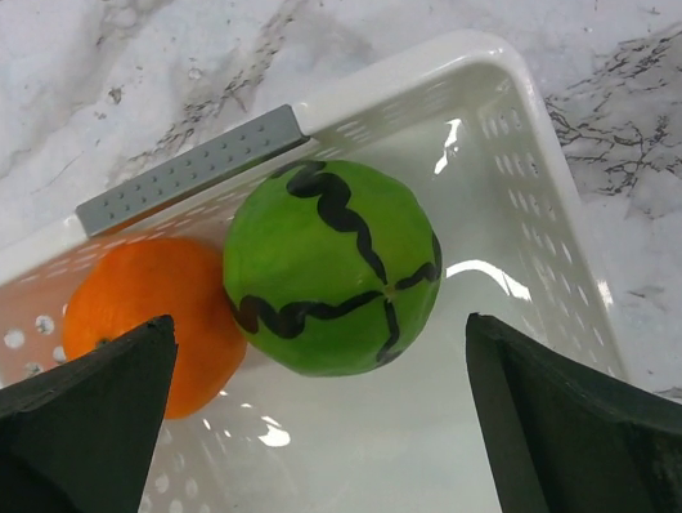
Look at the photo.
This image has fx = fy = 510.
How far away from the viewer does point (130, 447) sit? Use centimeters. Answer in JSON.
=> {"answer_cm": 11.6}
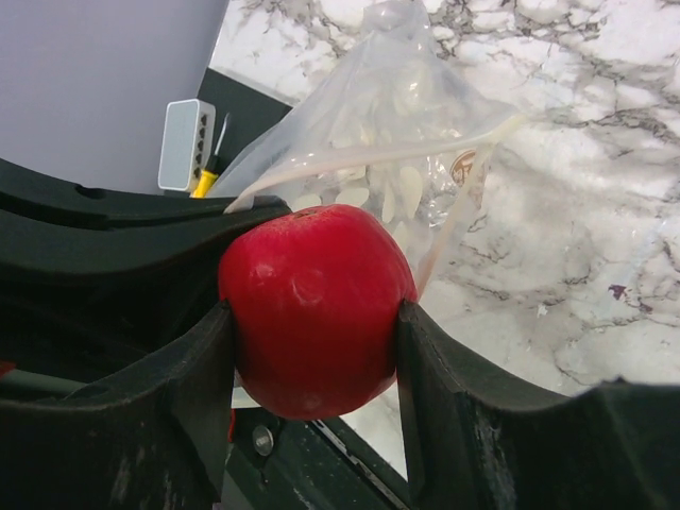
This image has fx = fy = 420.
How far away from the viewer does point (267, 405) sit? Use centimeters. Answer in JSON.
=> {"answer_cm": 13.4}
